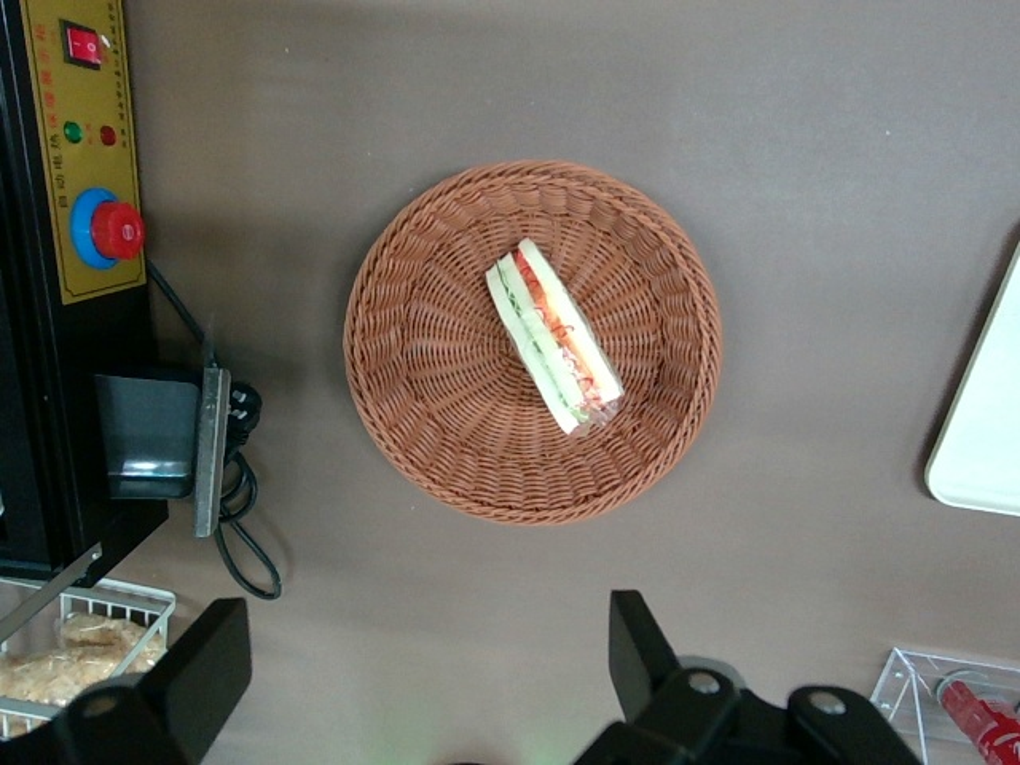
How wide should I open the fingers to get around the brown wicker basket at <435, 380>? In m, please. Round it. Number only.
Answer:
0.29
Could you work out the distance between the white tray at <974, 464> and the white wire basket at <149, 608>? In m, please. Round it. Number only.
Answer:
0.81
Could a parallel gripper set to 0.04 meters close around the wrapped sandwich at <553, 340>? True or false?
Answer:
false
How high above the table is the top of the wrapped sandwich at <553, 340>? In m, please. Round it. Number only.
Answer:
0.13
